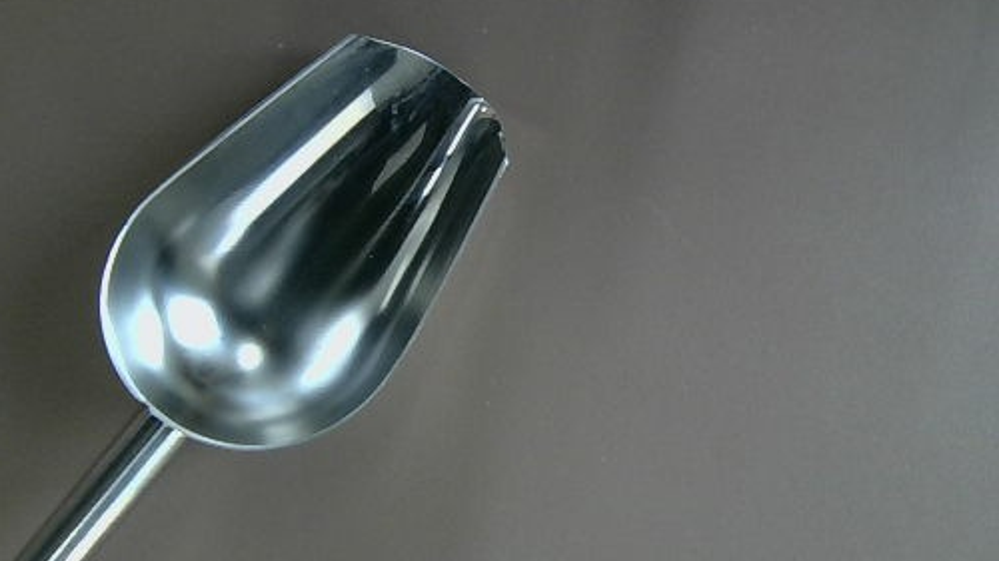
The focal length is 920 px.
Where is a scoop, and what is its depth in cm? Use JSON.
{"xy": [272, 282], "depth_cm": 30.2}
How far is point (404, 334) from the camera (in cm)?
30.9
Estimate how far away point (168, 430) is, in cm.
28.9
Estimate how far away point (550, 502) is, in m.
0.334
